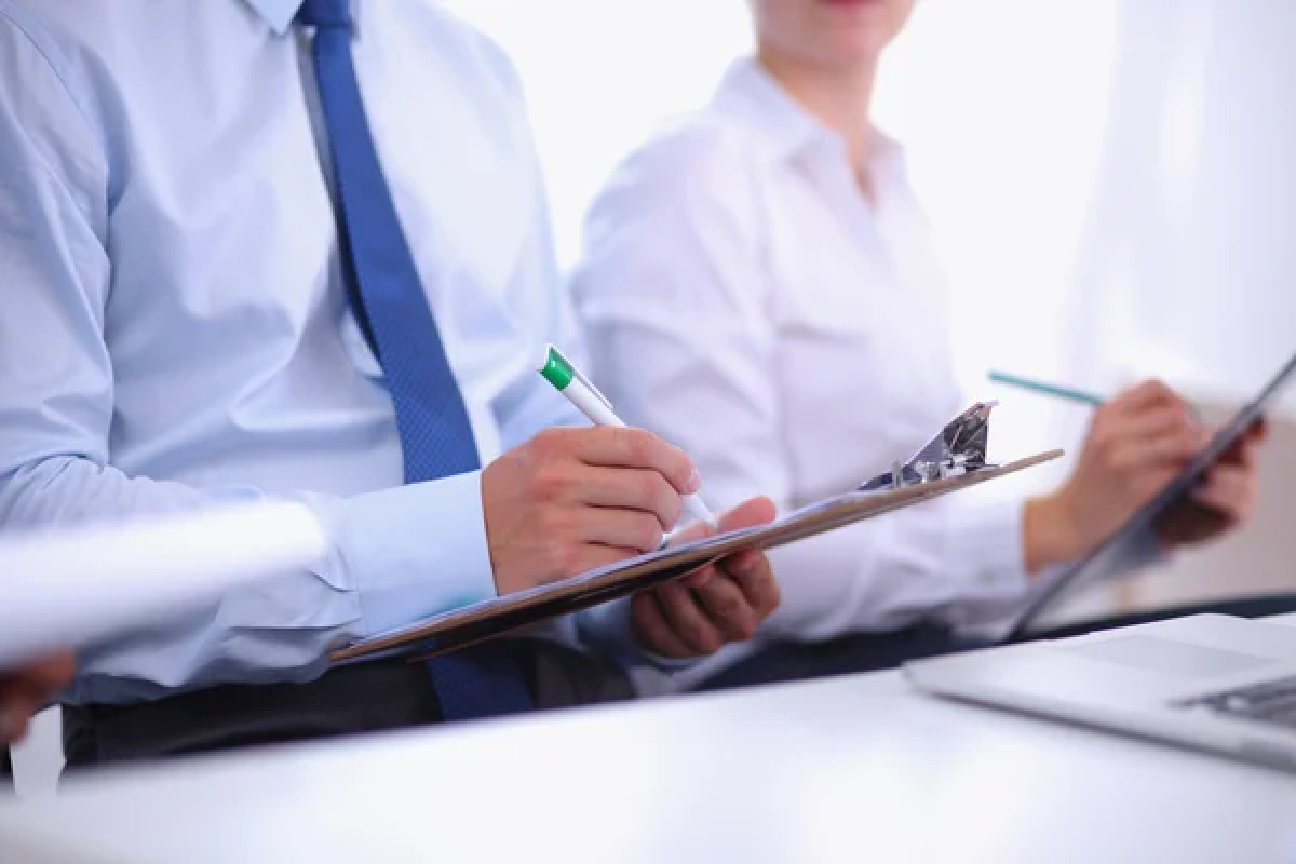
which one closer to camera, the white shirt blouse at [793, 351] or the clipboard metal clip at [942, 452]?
clipboard metal clip

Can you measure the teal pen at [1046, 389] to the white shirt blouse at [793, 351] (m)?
0.151

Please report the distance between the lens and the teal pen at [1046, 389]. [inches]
53.8

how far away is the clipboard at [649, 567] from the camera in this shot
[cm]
96.4

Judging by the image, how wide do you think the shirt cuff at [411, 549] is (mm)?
73

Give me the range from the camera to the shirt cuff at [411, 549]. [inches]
43.5

